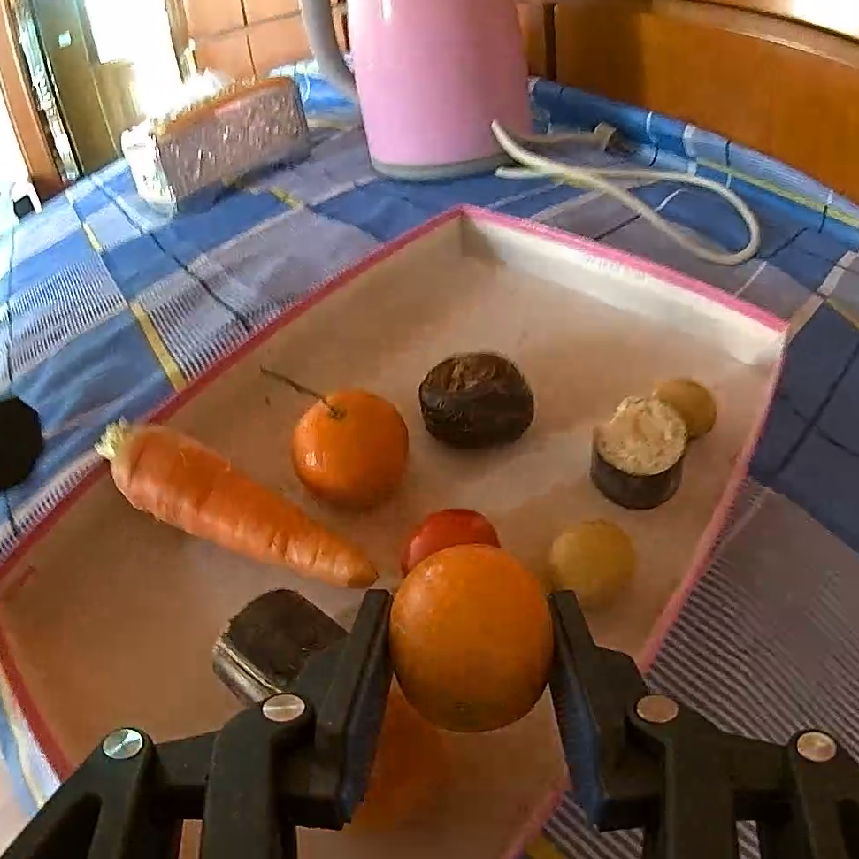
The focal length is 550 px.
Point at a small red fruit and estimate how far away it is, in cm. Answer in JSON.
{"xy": [447, 527], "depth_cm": 15.6}
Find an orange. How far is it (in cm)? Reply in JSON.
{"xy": [471, 631], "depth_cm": 9.6}
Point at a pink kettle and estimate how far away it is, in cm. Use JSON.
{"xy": [433, 19], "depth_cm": 30.0}
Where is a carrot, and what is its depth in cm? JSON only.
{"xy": [167, 475], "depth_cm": 15.8}
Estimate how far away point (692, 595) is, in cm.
16.5
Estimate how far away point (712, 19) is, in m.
0.309
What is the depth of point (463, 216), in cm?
28.2
